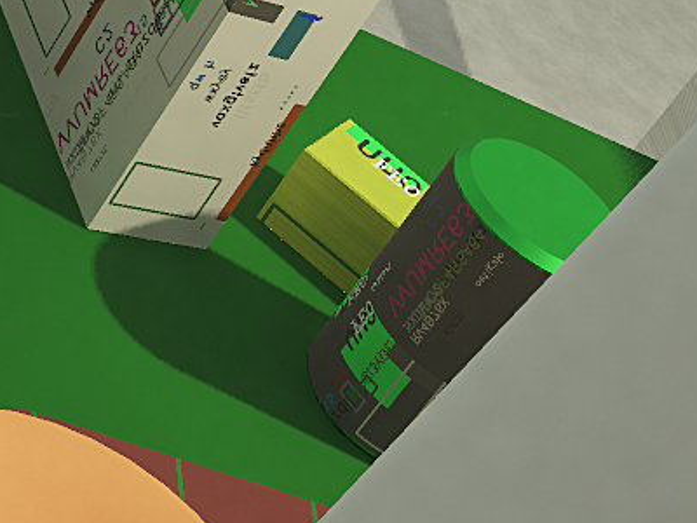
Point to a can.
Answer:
(446, 285)

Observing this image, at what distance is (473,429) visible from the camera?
0.955 ft

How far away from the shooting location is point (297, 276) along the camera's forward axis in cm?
82.6

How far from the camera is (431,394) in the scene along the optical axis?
29.22 inches

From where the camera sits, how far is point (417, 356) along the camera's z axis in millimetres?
737

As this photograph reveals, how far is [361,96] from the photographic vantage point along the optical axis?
0.966 meters

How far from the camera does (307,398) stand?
771 millimetres

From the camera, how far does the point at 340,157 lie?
0.830 metres
